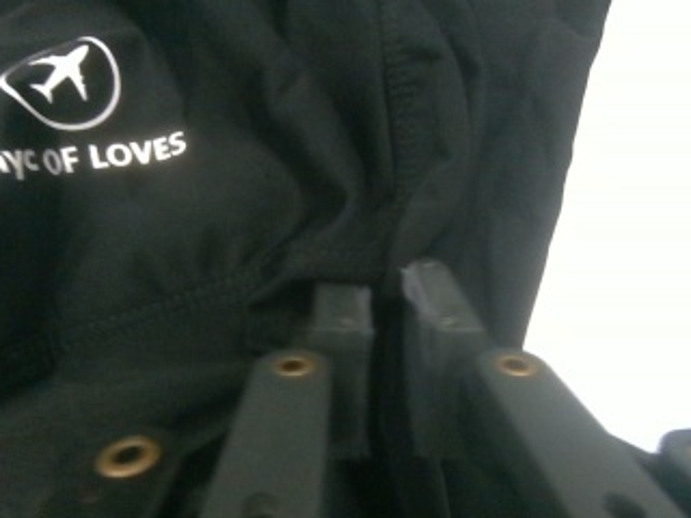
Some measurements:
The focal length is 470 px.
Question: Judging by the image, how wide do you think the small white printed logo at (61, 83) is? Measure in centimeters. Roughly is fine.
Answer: approximately 3 cm

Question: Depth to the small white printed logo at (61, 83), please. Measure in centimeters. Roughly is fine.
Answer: approximately 14 cm

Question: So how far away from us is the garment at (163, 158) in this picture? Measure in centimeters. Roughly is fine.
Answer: approximately 14 cm

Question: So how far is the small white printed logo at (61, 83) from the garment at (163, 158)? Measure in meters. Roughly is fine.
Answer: approximately 0.04 m

